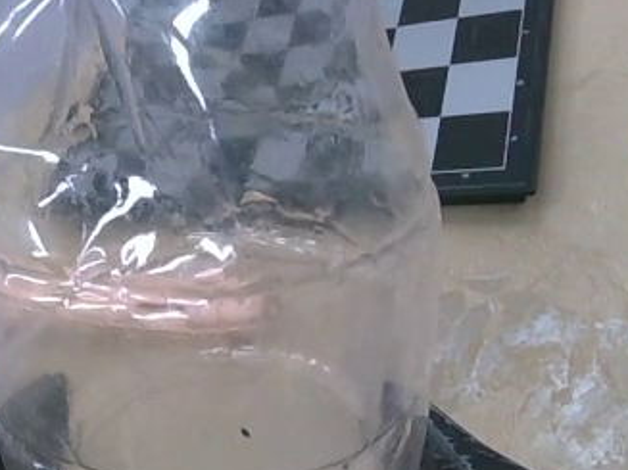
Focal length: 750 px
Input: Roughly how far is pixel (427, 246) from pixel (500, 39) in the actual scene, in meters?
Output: 0.121
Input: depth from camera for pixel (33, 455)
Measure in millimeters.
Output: 118
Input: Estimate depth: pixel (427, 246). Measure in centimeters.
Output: 37.7
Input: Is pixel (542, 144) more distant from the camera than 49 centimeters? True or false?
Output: false
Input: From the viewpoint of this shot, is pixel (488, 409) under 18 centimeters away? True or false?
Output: false
